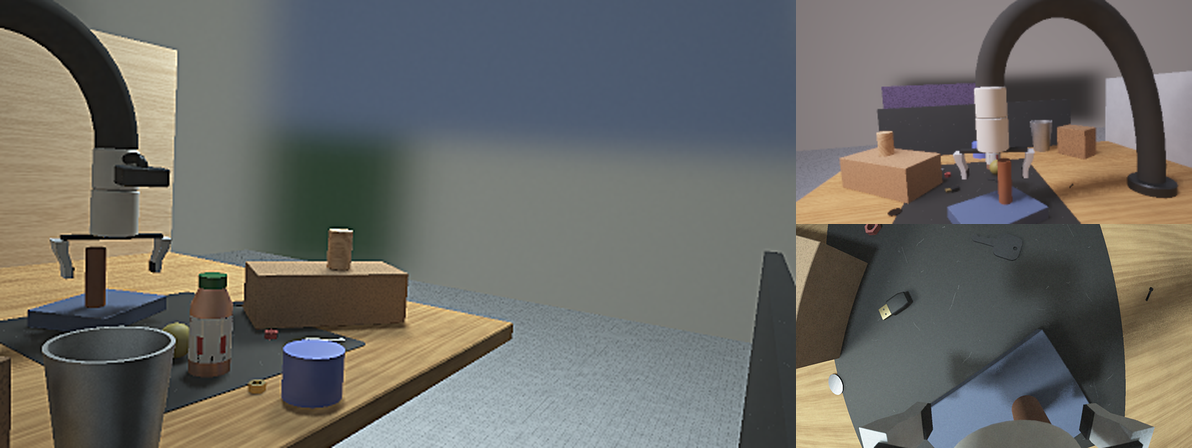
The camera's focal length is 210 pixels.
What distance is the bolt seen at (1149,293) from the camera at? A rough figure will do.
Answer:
It's about 18cm away.
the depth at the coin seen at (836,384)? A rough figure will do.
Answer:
Close to 19cm.
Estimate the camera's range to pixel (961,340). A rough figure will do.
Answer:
19cm, roughly.
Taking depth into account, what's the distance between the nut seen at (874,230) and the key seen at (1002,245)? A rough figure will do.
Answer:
It's about 14cm.
